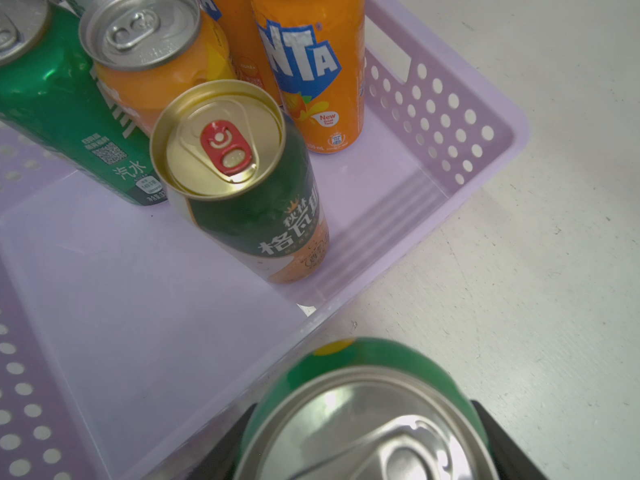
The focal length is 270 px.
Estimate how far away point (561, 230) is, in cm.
22.5
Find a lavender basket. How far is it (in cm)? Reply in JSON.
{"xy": [110, 330], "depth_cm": 20.4}
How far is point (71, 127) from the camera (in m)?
0.150
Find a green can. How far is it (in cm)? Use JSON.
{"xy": [46, 107], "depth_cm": 13.9}
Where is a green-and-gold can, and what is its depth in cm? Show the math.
Location: (229, 154)
Opposite edges: (194, 224), (303, 139)
Apparent size = √((303 - 194)² + (224 - 139)²) = 138 px
Physical size ≈ 5.8 cm
Depth = focal length × physical size / apparent size = 270 × 5.8 / 138 = 11.3 cm
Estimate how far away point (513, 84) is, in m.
0.266
